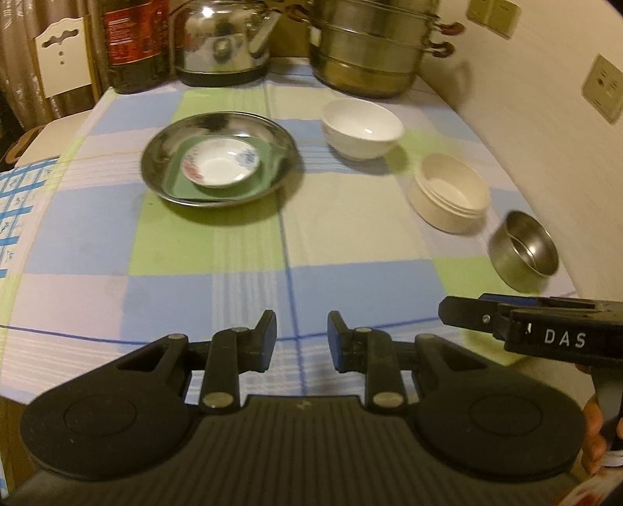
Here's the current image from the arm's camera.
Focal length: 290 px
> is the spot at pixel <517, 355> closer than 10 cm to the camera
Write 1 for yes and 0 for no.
0
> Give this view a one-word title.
Tableware
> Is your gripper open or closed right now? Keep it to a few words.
It's open.
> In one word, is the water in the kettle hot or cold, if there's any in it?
Unknown
